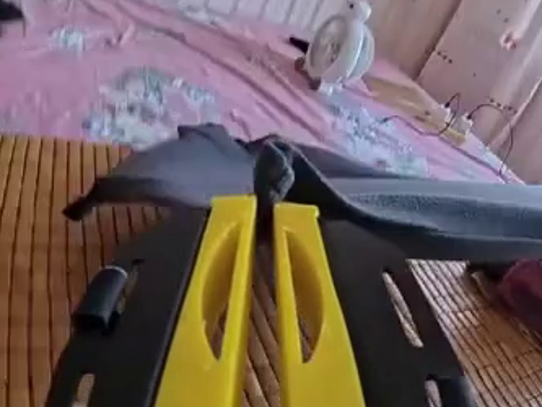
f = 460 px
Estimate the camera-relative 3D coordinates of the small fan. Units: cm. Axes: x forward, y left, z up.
(164.2, -24.7, 55.0)

